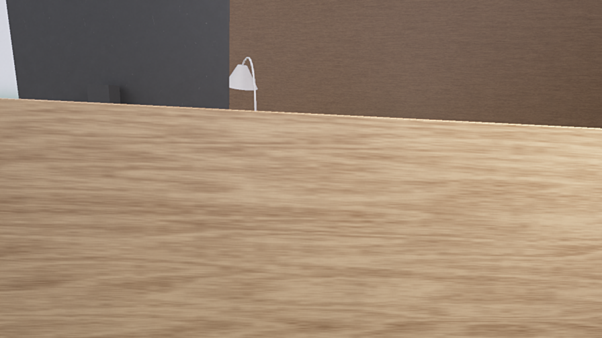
For the log: distance between the point at 208,20 and the point at 273,231? Use inches.
17.4

What's the straight distance from the point at 482,223 over to the point at 133,14? Use inches.
26.0

What's the camera's distance to the point at 482,223? Use inches.
10.3

In this picture, how far from the camera is the point at 31,23? Use inches.
25.7

Distance from the point at 31,23 to the point at 287,224? Use inches.
30.7

Between the point at 249,84 and the point at 273,231, which is further from where the shot was taken?
point at 249,84

How far is the point at 208,20 from where the picture was taken? Use inches.
21.1

Identify the one closer to the camera: the point at 287,224 or the point at 133,14.
point at 287,224

